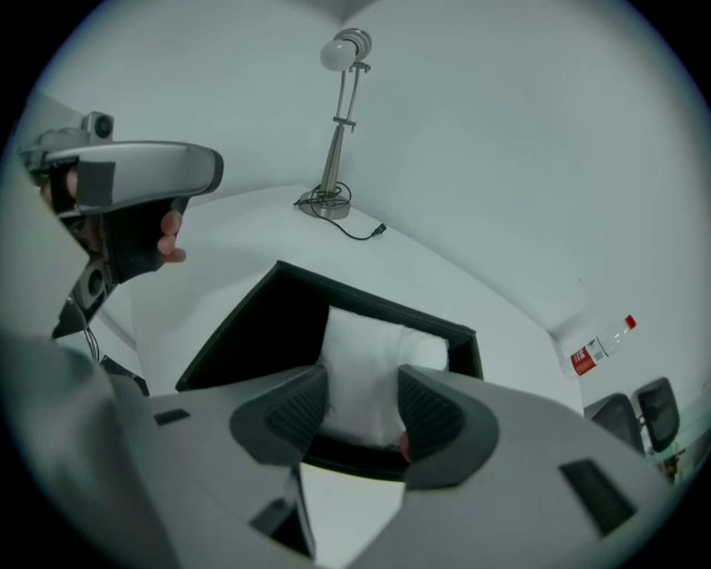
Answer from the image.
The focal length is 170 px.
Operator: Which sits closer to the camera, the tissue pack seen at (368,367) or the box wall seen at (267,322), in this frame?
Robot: tissue pack
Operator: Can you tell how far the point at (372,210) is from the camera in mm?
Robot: 537
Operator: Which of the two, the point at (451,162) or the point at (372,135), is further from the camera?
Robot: point at (372,135)
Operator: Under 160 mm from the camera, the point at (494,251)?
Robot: no
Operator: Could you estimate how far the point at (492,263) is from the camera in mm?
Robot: 381
